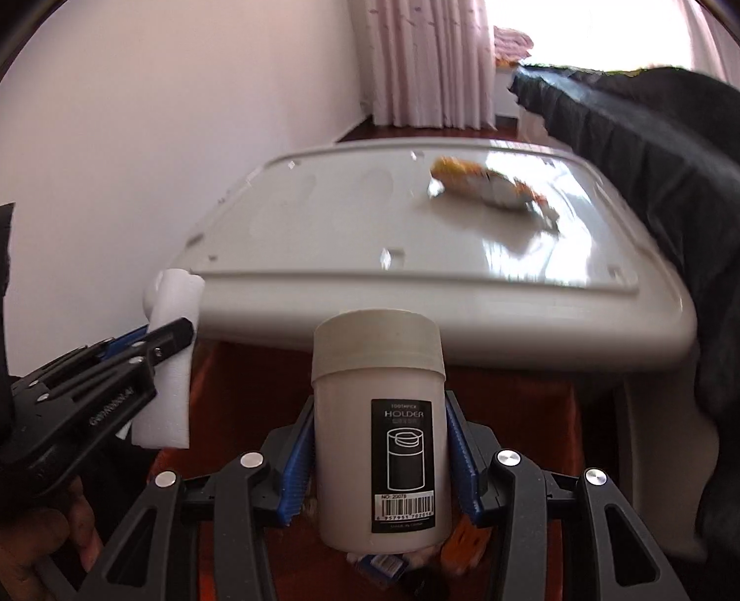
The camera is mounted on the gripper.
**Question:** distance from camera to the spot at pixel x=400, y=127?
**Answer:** The distance between the lens and the spot at pixel x=400, y=127 is 182.5 centimetres.

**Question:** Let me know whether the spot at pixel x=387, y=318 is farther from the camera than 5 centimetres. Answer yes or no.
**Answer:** Yes.

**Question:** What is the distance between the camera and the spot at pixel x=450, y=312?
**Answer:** From the viewpoint of this photo, the spot at pixel x=450, y=312 is 21.7 centimetres away.

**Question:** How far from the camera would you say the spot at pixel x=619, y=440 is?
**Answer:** Measured from the camera, the spot at pixel x=619, y=440 is 30.7 centimetres away.

